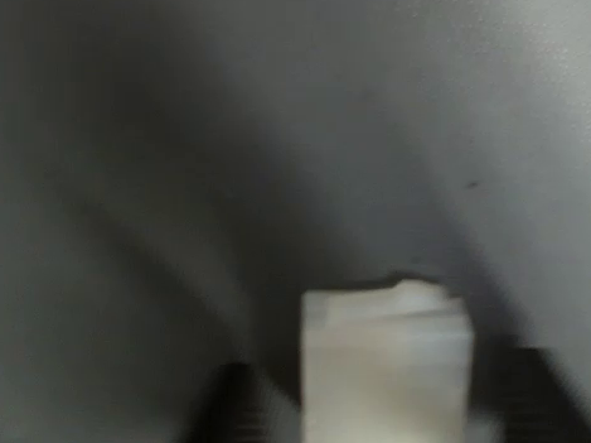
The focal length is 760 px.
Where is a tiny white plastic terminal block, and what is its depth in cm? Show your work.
Pixel: (384, 378)
Opposite edges: (300, 375), (471, 375)
Size in pixels = 471 - 300 = 171 px
Real size: about 2.5 cm
Depth = focal length * real size / size in pixels = 760 * 2.5 / 171 = 11.1 cm
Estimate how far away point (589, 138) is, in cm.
10.6
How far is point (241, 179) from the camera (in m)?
0.108
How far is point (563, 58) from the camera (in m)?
0.101
